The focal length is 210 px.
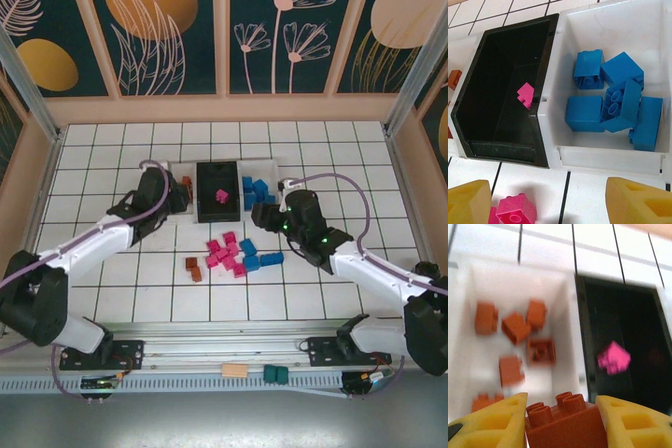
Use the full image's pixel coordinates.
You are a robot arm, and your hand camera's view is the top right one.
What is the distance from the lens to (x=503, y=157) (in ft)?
0.802

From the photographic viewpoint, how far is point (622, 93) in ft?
0.729

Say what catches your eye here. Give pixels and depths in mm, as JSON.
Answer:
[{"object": "containers", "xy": [612, 161], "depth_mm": 191}]

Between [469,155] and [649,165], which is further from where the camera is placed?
[469,155]

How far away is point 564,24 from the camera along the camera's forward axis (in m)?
0.245

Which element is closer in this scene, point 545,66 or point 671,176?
point 671,176

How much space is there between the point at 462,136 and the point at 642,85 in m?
0.225

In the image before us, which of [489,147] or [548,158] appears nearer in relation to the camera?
[548,158]

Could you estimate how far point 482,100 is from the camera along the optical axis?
0.288m

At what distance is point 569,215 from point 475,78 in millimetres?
206

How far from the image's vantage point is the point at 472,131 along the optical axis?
270 mm

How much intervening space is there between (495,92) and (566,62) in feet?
0.424

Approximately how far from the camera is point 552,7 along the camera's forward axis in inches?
15.73

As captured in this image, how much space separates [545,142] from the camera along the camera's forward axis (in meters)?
0.208

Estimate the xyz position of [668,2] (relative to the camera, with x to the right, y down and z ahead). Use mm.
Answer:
(102, -103, 206)

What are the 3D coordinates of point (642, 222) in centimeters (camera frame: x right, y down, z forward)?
(2.4, 3.2, 6.2)

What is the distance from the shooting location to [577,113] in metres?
0.235
